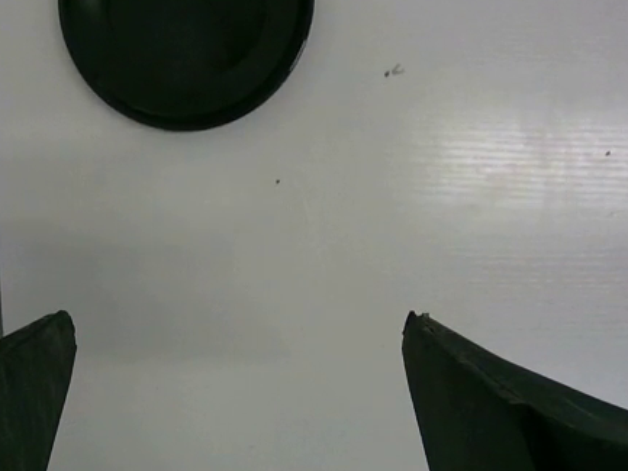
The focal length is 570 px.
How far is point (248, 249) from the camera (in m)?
0.360
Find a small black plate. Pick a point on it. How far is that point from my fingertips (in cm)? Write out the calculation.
Where the fingertips would meet: at (236, 328), depth ≈ 14.9 cm
Small black plate: at (186, 10), depth ≈ 33.2 cm
Forward = object depth − fingertip depth = 33.2 − 14.9 = 18.3 cm
Right of the fingertips ≈ -3.8 cm
Down from the fingertips ≈ -16.3 cm
Straight-line distance = √(forward² + right² + down²) = √(18.3² + (-3.8)² + (-16.3)²) = 24.8 cm
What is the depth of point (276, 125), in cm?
34.8
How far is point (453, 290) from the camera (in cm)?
35.2
